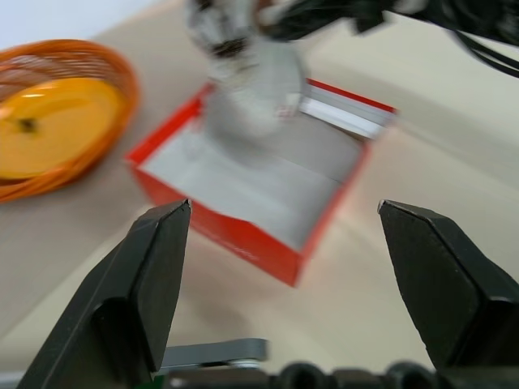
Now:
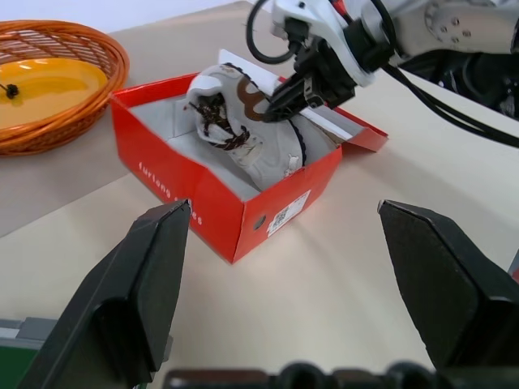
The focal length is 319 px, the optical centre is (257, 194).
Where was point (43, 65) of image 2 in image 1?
[46, 90]
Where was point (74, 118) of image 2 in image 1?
[102, 150]
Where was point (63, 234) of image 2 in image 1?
hidden
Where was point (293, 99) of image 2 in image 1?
moved
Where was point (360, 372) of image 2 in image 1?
on the gripper
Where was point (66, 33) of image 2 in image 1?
[62, 51]
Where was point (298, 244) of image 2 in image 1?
[344, 237]
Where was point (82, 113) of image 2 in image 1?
[109, 143]
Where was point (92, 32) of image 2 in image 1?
[89, 46]
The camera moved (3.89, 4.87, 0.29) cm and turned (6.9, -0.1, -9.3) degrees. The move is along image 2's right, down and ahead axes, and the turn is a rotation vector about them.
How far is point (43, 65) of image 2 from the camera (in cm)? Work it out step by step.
Match in image 1: (46, 90)
Lens distortion: small
Without the rotation = (46, 90) rotated by (-6.9, 0.1, 9.3) degrees = (70, 100)
Disparity in y = 100 - 65 = 35 px
Pixels from centre = 100 - 194 = -94 px
Depth = (focal length * move down - pixels from centre * move ahead) / disparity = (319 * 4.87 - (-94) * 0.29) / 35 = (1553.53 - (-27.26)) / 35 = 1580.79 / 35 = 45.2 cm
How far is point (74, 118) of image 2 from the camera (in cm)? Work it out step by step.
Match in image 1: (102, 150)
Lens distortion: small
Without the rotation = (102, 150) rotated by (-6.9, 0.1, 9.3) degrees = (111, 165)
Disparity in y = 165 - 118 = 47 px
Pixels from centre = 165 - 194 = -29 px
Depth = (focal length * move down - pixels from centre * move ahead) / disparity = (319 * 4.87 - (-29) * 0.29) / 47 = (1553.53 - (-8.41)) / 47 = 1561.94 / 47 = 33.2 cm
